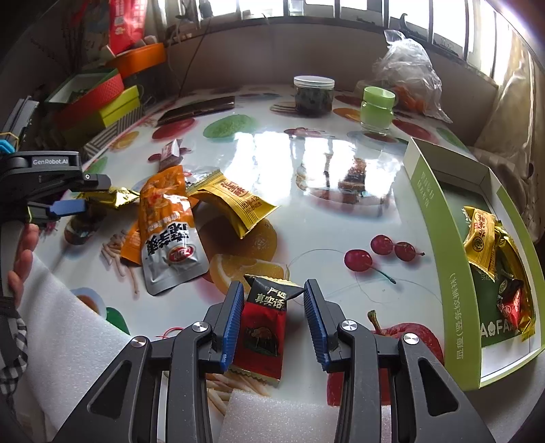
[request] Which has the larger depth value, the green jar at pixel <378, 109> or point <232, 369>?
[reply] green jar at pixel <378, 109>
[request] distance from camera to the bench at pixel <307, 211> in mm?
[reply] 168
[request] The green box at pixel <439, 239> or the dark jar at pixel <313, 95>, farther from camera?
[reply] dark jar
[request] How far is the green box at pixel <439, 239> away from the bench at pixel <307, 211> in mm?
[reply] 114
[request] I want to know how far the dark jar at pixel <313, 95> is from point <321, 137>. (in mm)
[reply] 108
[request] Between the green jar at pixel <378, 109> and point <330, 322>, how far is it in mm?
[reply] 305
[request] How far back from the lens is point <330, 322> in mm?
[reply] 79
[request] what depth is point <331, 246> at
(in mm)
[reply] 147
